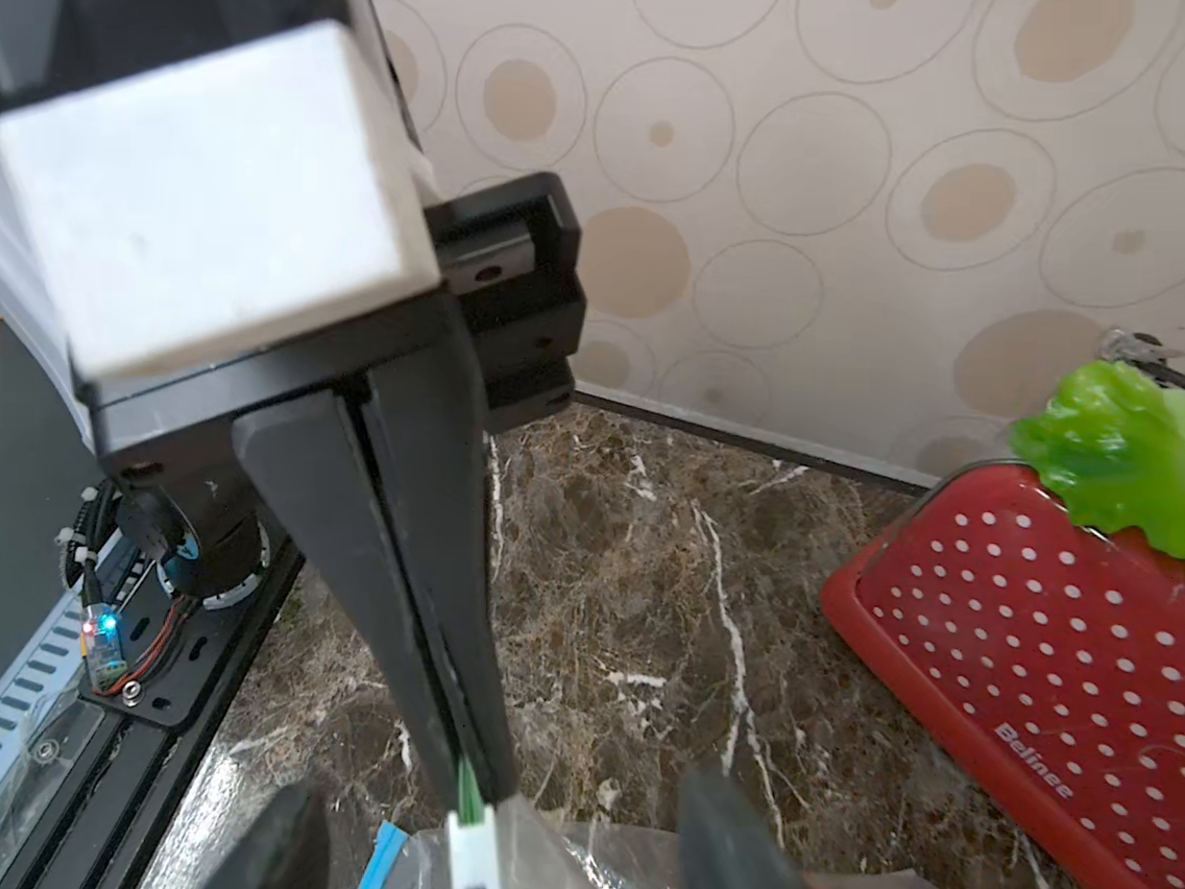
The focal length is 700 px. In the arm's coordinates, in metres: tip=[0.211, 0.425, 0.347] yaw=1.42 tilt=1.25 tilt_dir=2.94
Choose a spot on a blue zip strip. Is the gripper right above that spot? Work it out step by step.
Blue zip strip: pixel (388, 849)
Spot straight below the gripper: (479, 875)
Offset right in the image ≈ -0.017 m
Offset up in the image ≈ 0.081 m
Image right, in the arm's axes = (cos(yaw), sin(yaw)) = (cos(1.42), sin(1.42)) = (0.150, 0.989)
Image up, in the arm's axes = (-sin(yaw), cos(yaw)) = (-0.989, 0.150)
Move = offset right × image right + offset up × image up = -0.017 × (0.150, 0.989) + 0.081 × (-0.989, 0.150) = (-0.083, -0.005) m
New position = tip + move = (0.211, 0.425) + (-0.083, -0.005) = (0.128, 0.420) m
Length of the move = √((-0.083)² + (-0.005)²) = 0.083 m
Lined up (within 0.02 m)? 0.083 ≥ 0.02, so no
